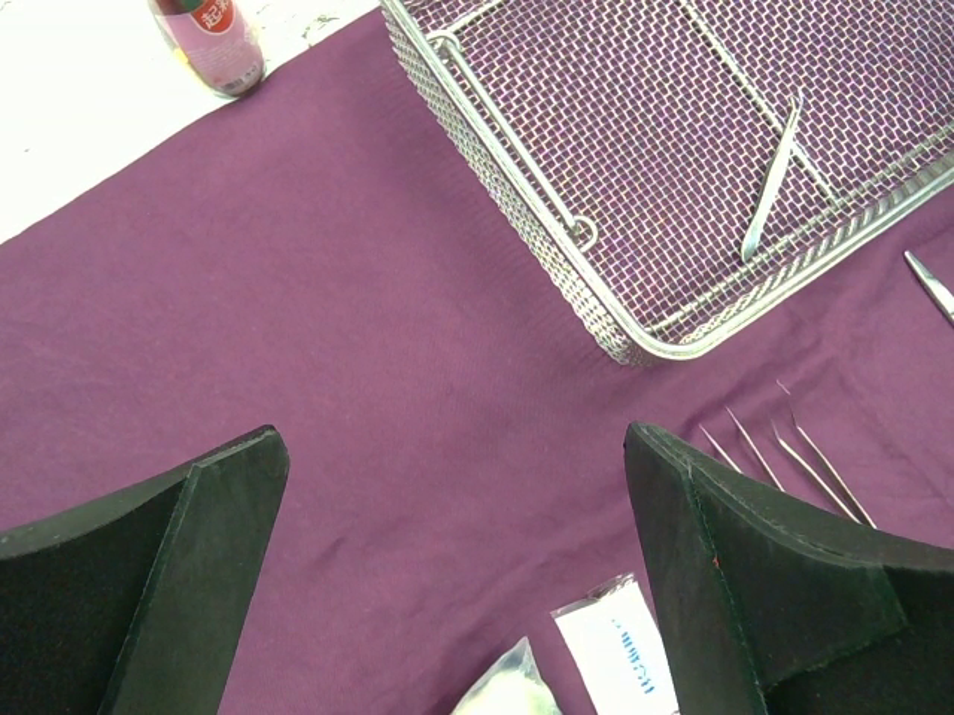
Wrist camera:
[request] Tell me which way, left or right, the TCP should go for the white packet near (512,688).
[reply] Right, judging by the image.
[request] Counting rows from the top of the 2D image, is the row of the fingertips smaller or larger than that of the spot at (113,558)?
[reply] The row number is smaller for the fingertips.
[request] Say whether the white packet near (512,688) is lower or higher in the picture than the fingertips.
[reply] In the picture, the white packet near (512,688) appears lower than the fingertips.
